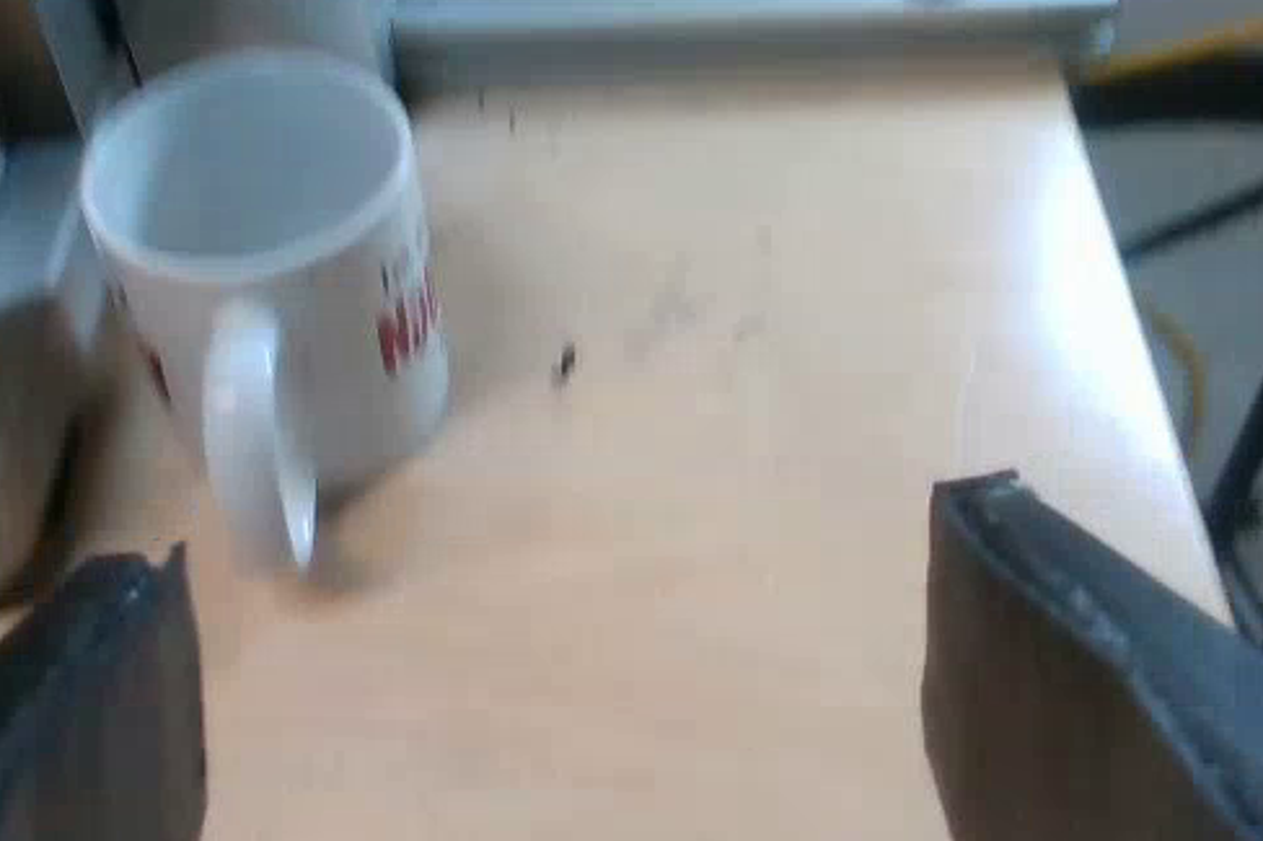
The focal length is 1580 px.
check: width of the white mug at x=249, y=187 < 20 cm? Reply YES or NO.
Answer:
YES
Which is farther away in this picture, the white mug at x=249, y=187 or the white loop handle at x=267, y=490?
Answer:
white mug
